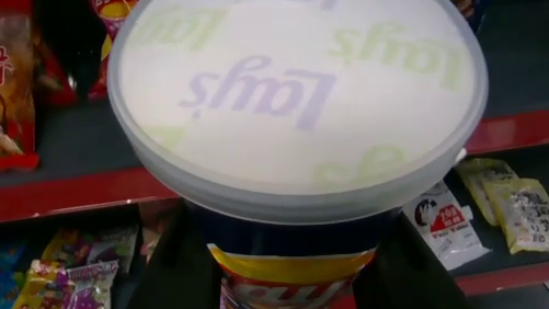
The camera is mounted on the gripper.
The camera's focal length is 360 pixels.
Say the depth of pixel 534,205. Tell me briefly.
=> Estimated at 0.819 m.
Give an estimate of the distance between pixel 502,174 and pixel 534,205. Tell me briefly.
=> Approximately 0.099 m.
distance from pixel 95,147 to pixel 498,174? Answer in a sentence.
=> It's about 0.890 m.
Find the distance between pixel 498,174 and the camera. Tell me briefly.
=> 0.889 m from the camera.
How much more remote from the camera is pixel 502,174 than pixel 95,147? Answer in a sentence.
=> Pixel 502,174 is 0.466 m farther back.
